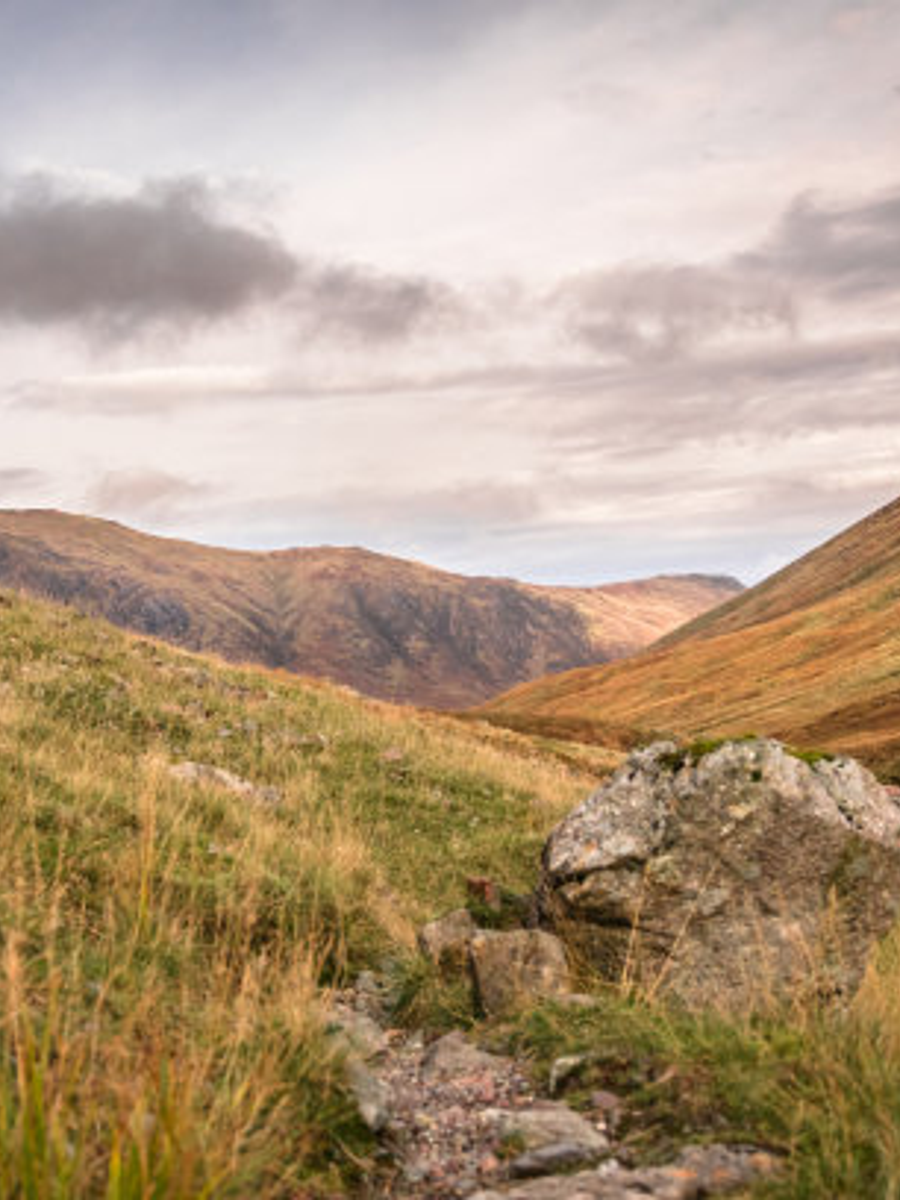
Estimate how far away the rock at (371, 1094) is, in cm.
436.3
